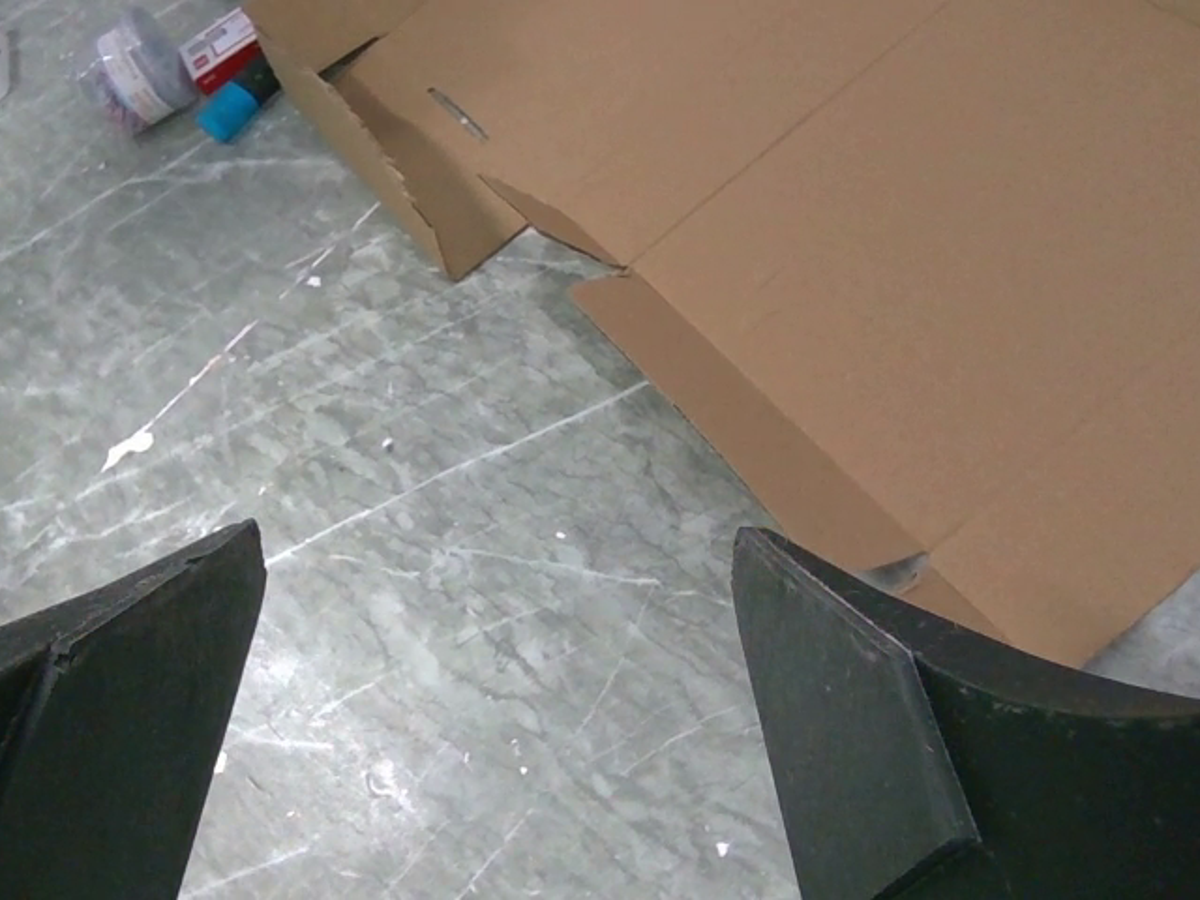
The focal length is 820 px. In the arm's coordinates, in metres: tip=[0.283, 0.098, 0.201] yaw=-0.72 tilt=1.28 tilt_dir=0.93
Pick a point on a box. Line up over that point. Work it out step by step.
Box: pixel (942, 207)
Where the gripper would land: (647, 676)
Gap right in the image ≈ 0.142 m
Gap up in the image ≈ 0.195 m
Image right, in the arm's axes = (cos(yaw), sin(yaw)) = (cos(-0.72), sin(-0.72)) = (0.752, -0.659)
Image up, in the arm's axes = (-sin(yaw), cos(yaw)) = (0.659, 0.752)
Move = gap right · image right + gap up · image up = 0.142 · (0.752, -0.659) + 0.195 · (0.659, 0.752) = (0.235, 0.053) m
Target = tip + move = (0.283, 0.098) + (0.235, 0.053) = (0.518, 0.151) m
Length of the move = √(0.235² + 0.053²) = 0.241 m
Already lined up (within 0.02 m)? 0.241 ≥ 0.02, so no
